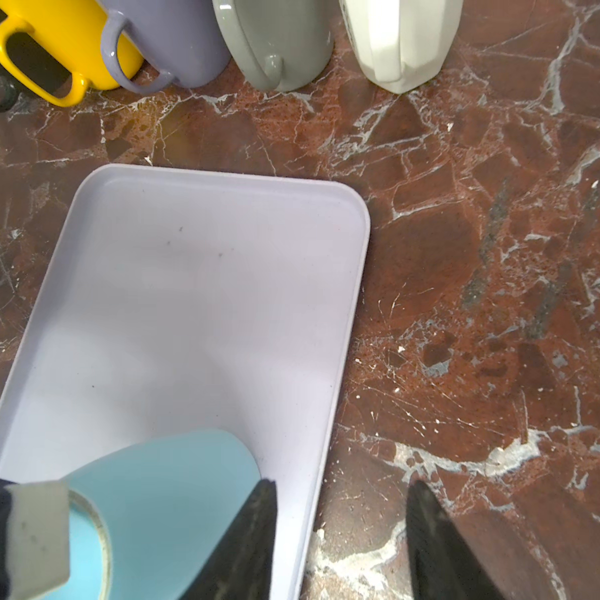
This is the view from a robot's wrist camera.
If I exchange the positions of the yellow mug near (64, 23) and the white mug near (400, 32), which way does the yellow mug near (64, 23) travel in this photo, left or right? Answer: right
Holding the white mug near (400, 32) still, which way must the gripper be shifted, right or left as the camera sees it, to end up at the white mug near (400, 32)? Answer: right
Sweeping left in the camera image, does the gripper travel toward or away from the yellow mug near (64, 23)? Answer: toward
